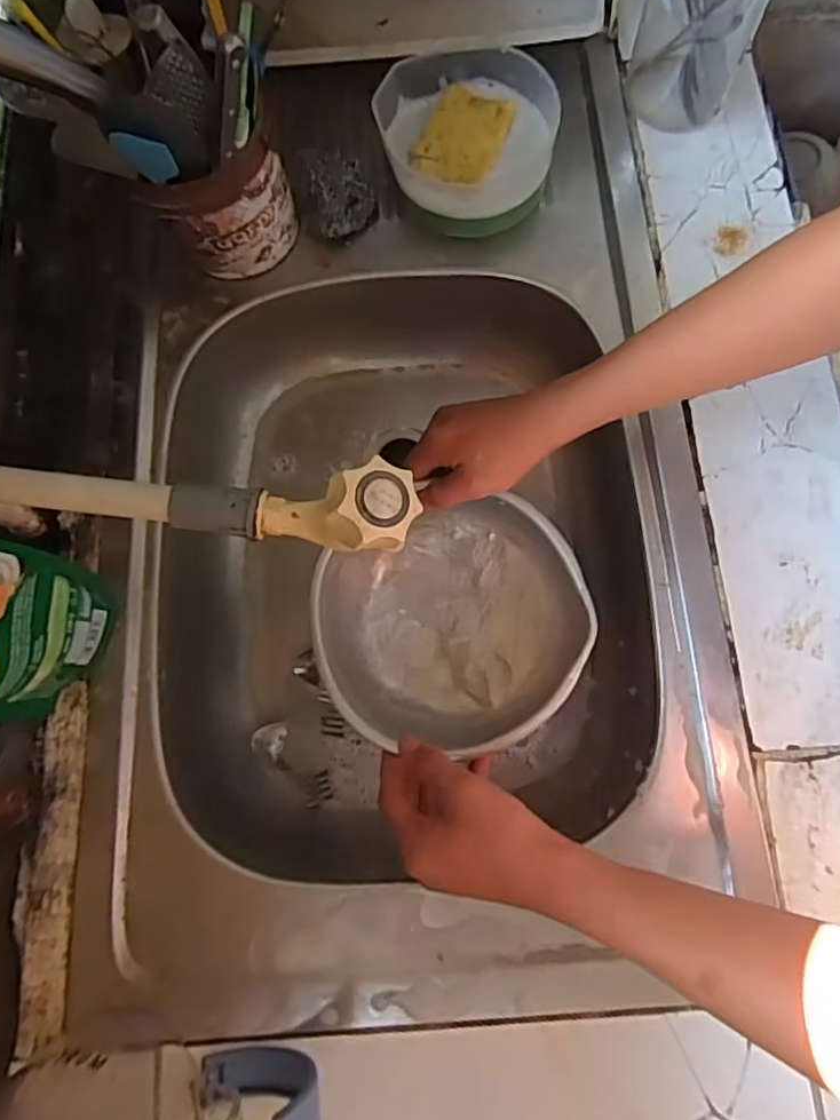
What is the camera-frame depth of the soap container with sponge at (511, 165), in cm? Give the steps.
Edges: (371, 111), (560, 111)
Actual size across the line of sight ≈ 16.2 cm
Size in pixels = 560 - 371 = 189 px
Focal length ≈ 670 px
Distance = focal length · actual size / size in pixels = 670 · 16.2 / 189 = 57.4 cm
